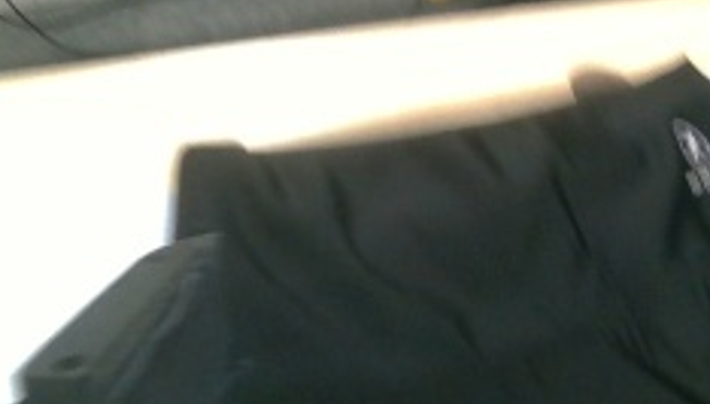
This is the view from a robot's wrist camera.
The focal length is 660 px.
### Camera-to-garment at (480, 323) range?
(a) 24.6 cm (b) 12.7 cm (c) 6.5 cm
a

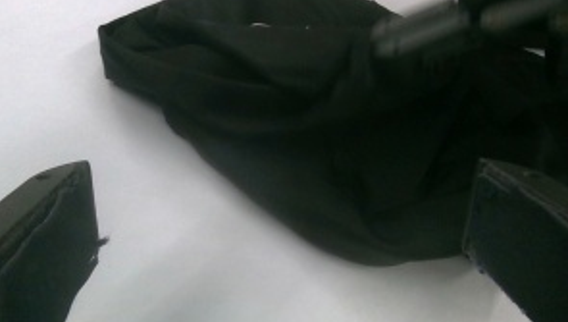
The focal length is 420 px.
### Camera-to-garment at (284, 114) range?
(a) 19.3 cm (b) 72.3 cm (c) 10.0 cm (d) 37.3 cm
a

